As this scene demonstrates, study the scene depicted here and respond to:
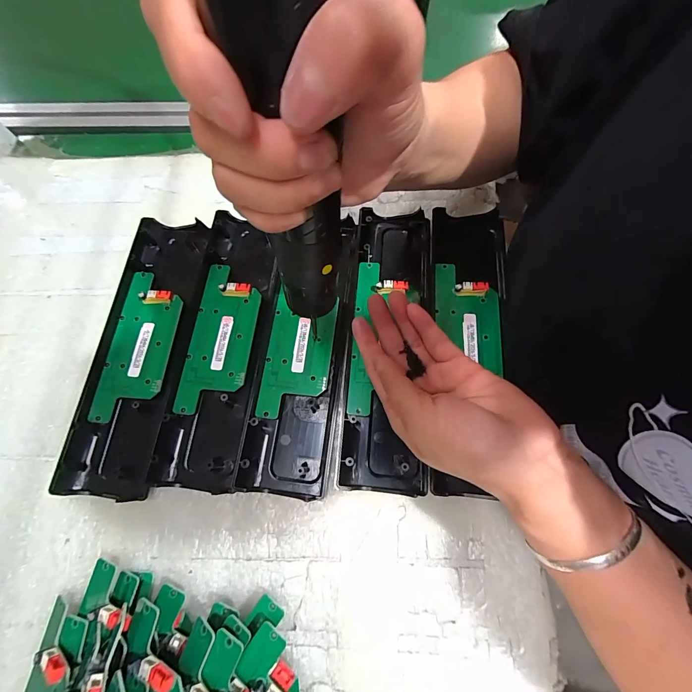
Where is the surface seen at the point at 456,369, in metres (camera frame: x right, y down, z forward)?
(0.072, 0.015, 0.217)

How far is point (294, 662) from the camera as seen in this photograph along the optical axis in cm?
22.3

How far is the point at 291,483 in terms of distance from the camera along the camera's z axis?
254mm

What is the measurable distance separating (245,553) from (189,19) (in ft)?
0.950

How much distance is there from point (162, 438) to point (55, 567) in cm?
11.8

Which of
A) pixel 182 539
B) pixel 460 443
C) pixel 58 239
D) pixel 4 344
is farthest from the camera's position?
pixel 58 239

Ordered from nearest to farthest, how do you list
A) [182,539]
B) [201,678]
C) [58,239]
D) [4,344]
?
[201,678] < [182,539] < [4,344] < [58,239]

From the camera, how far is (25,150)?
0.393 m

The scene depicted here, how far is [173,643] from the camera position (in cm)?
21.8

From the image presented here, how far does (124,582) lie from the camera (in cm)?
23.6

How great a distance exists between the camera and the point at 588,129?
0.198 metres

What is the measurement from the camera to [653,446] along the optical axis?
14.6 centimetres

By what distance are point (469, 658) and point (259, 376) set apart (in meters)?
0.244

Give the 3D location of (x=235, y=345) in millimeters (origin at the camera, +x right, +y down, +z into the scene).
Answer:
(-96, -1, 287)

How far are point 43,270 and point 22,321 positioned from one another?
5.5 centimetres

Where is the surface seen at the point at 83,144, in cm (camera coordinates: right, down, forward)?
(-31.1, -23.8, 39.2)

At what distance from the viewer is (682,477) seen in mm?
140

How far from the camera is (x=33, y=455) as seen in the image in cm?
27.6

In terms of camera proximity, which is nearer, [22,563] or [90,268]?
[22,563]

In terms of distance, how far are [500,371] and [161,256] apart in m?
0.330

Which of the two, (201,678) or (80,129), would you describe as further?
(80,129)

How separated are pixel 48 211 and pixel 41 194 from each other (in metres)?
0.027

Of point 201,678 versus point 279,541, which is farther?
point 279,541
